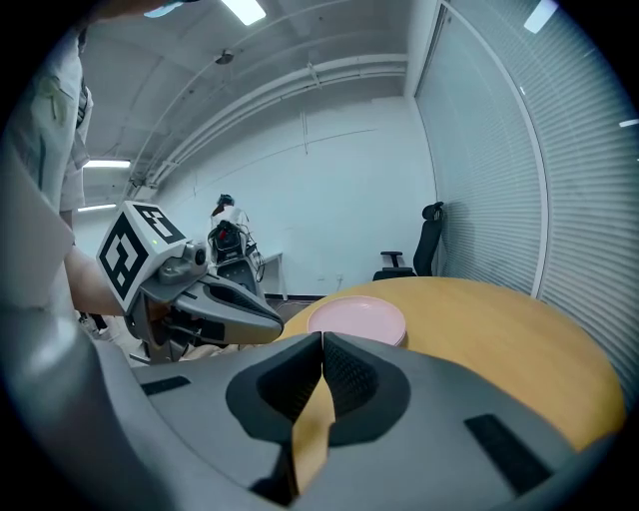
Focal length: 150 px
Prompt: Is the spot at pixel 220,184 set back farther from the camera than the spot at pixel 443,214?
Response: yes

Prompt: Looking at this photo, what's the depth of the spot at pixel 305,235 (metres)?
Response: 2.04 meters

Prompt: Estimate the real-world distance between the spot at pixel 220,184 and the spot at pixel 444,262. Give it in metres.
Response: 3.40 meters

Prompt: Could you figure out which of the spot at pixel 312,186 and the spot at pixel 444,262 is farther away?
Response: the spot at pixel 312,186

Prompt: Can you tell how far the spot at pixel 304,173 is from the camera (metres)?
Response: 1.87 meters

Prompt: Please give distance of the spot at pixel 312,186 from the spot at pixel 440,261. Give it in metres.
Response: 1.77 meters

